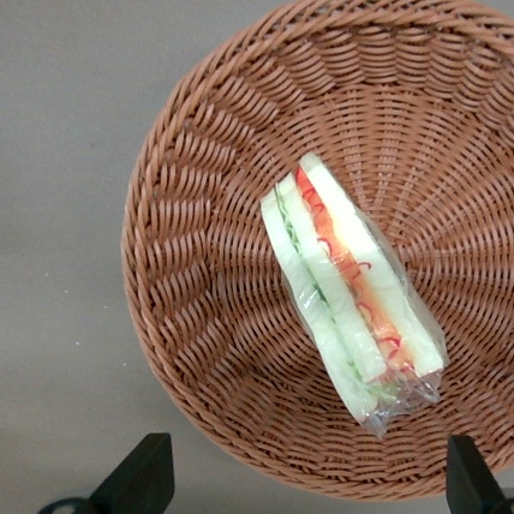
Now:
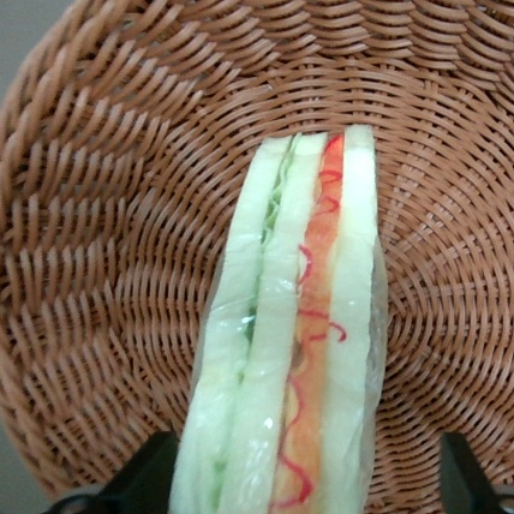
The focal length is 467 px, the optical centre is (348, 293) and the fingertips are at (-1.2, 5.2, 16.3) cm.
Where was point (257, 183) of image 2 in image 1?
[273, 225]
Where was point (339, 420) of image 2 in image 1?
[391, 302]
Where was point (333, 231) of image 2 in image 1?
[328, 219]
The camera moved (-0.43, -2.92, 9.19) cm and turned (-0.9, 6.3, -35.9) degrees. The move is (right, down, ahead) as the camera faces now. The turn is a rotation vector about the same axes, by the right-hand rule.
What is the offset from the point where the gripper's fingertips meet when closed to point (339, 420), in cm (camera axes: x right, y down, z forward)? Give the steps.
Match in image 1: (391, 302)
Lens distortion: small
With the camera's turn undone = (391, 302) rotated by (0.9, -6.3, 35.9) degrees = (332, 303)
Disparity in y = 303 - 420 = -117 px
Pixels from centre = 303 - 293 = 10 px
Depth = (focal length × move down - pixels from centre × move ahead) / disparity = (467 × (-2.92) - 10 × 9.19) / (-117) = (-1363.64 - 91.9) / (-117) = -1455.54 / (-117) = 12.4 cm
Right of the camera = (x - centre x) × depth / focal length = (339 - 348) × 12.4 / 467 = -0.2 cm
Down from the camera = (y - centre y) × depth / focal length = (420 - 293) × 12.4 / 467 = 3.4 cm
From the fingertips = (right, down, depth) - fingertips = (-0.2, 3.4, 12.4) - (-1.2, 5.2, 16.3) = (1.0, -1.8, -3.9) cm
Would closing now pinch that exact spot? no
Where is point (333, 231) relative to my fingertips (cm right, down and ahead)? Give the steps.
Match in image 1: (328, 219)
Lens distortion: small
With the camera's turn undone = (328, 219) rotated by (0.9, -6.3, 35.9) degrees = (329, 198)
Disparity in y = 198 - 231 = -33 px
Pixels from centre = 198 - 293 = -95 px
Depth = (focal length × move down - pixels from centre × move ahead) / disparity = (467 × (-2.92) - (-95) × 9.19) / (-33) = (-1363.64 - (-873.05)) / (-33) = -490.59 / (-33) = 14.9 cm
Right of the camera = (x - centre x) × depth / focal length = (333 - 348) × 14.9 / 467 = -0.5 cm
Down from the camera = (y - centre y) × depth / focal length = (231 - 293) × 14.9 / 467 = -2.0 cm
From the fingertips = (right, down, depth) - fingertips = (-0.5, -2.0, 14.9) - (-1.2, 5.2, 16.3) = (0.7, -7.2, -1.4) cm
Would closing now pinch that exact spot? no
